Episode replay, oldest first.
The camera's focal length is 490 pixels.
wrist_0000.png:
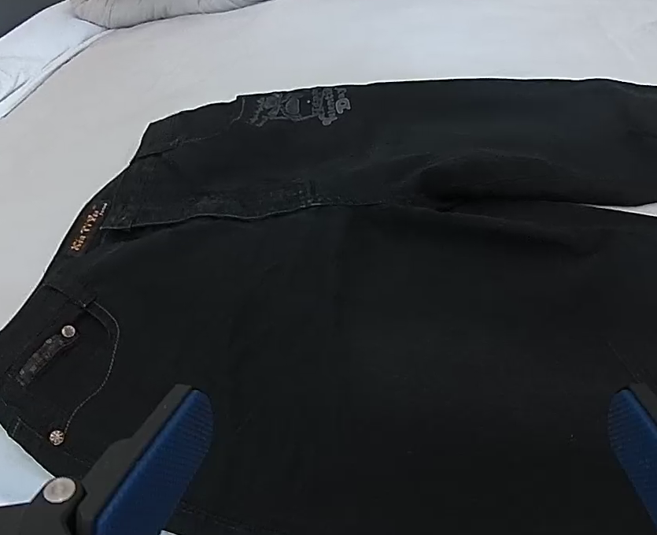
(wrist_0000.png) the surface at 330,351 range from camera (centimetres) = 26.8
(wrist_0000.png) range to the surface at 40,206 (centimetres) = 49.0
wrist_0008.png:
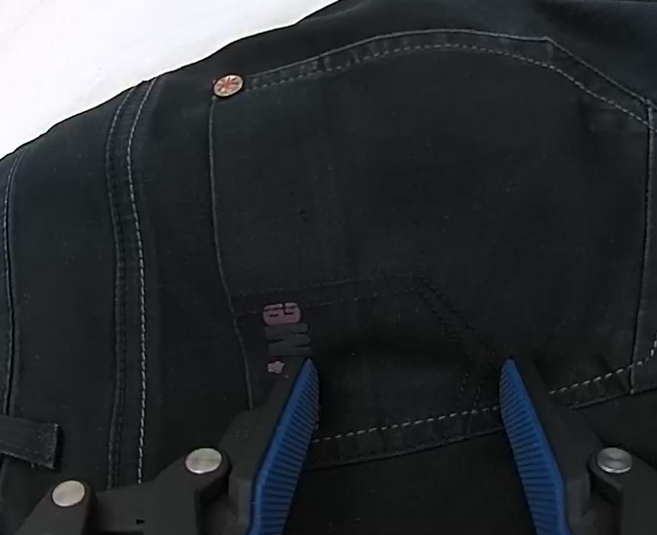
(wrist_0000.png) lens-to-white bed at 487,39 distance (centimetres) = 60.8
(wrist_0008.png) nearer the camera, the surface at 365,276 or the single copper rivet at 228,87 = surface at 365,276
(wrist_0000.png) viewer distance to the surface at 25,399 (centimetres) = 28.1
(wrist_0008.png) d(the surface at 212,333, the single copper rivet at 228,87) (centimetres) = 9.0
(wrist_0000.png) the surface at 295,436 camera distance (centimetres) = 23.3
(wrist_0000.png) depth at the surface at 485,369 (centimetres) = 24.1
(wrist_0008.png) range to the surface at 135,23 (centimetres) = 28.9
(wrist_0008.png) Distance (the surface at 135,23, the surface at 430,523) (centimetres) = 33.7
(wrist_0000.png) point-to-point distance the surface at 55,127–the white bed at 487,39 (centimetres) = 68.2
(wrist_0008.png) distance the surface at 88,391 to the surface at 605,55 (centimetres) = 21.8
